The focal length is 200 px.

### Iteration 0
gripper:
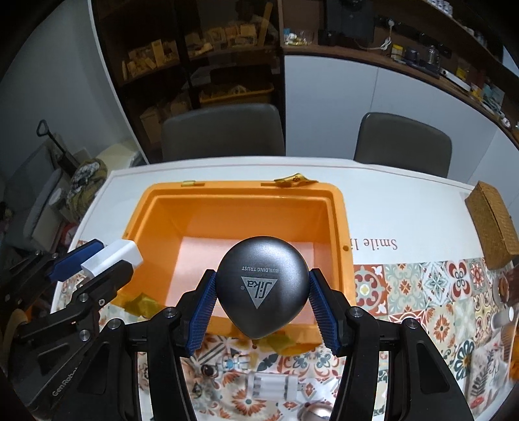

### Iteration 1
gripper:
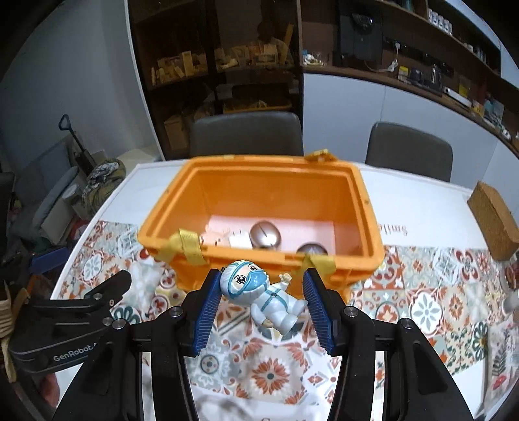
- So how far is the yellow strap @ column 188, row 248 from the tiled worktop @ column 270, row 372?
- About 21.0cm.
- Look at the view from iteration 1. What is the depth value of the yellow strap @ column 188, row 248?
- About 19.9cm.
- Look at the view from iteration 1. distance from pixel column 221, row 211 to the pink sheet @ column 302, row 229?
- About 16.6cm.
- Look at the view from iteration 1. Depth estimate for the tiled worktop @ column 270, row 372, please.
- About 22.8cm.
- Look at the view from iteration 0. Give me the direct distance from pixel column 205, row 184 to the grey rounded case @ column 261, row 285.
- About 20.9cm.
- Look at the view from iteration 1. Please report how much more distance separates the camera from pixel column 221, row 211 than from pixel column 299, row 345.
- About 15.4cm.
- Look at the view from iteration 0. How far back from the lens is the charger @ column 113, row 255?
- About 11.8cm.
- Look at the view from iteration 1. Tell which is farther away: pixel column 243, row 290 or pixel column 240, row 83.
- Pixel column 240, row 83.
